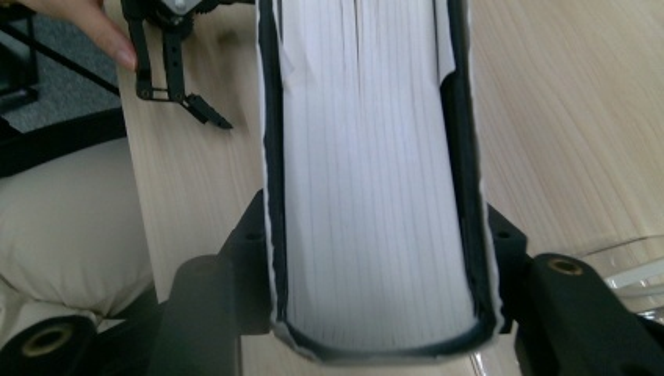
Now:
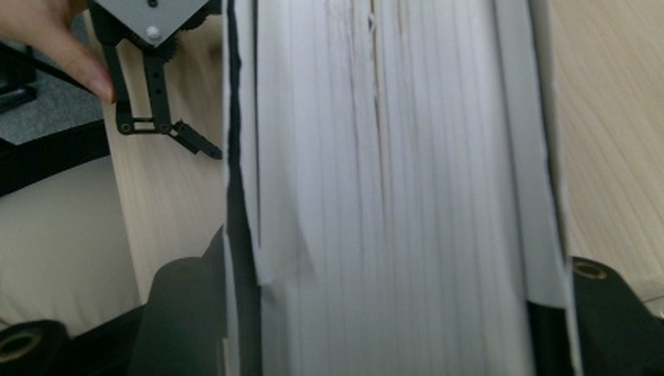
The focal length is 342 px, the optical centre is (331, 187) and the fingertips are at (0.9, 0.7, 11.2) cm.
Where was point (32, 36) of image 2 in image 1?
[69, 11]
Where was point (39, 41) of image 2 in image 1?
[75, 15]
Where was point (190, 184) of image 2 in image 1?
[198, 154]
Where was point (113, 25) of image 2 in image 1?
[140, 1]
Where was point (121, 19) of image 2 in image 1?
out of view
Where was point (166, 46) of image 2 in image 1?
[185, 24]
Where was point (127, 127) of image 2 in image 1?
[146, 93]
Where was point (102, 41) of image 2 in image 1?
[129, 17]
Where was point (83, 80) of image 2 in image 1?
[111, 52]
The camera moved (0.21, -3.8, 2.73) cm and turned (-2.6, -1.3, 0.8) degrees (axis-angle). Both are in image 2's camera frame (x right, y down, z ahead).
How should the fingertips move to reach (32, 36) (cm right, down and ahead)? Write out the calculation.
In image 1: (69, 11)
Lens distortion: small
With the camera's turn undone = (69, 11) rotated by (2.6, 1.3, -0.8) degrees = (72, -2)
Parallax in x = 72 − 32 = 40 px
Pixels from centre = 72 − 331 = -259 px
Depth = (focal length × move right − pixels from centre × move ahead) / parallax = (342 × 0.21 − (-259) × 2.73) / 40 = (71.82 − (-707.07)) / 40 = 778.89 / 40 = 19.5 cm
Right of the camera ≈ -17.2 cm
Down from the camera ≈ -8.7 cm
Offset = (right, down, depth) − fingertips = (-17.2, -8.7, 19.5) − (0.9, 0.7, 11.2) = (-18.1, -9.4, 8.3) cm
Is that point where the fingertips would close? no
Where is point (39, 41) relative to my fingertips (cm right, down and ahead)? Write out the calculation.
In image 1: (75, 15)
Lens distortion: small
With the camera's turn undone = (75, 15) rotated by (2.6, 1.3, -0.8) degrees = (79, 2)
Parallax in x = 79 − 39 = 40 px
Pixels from centre = 79 − 331 = -252 px
Depth = (focal length × move right − pixels from centre × move ahead) / parallax = (342 × 0.21 − (-252) × 2.73) / 40 = (71.82 − (-687.96)) / 40 = 759.78 / 40 = 19.0 cm
Right of the camera ≈ -16.4 cm
Down from the camera ≈ -8.2 cm
Offset = (right, down, depth) − fingertips = (-16.4, -8.2, 19.0) − (0.9, 0.7, 11.2) = (-17.3, -8.9, 7.8) cm
Is that point where the fingertips would close? no
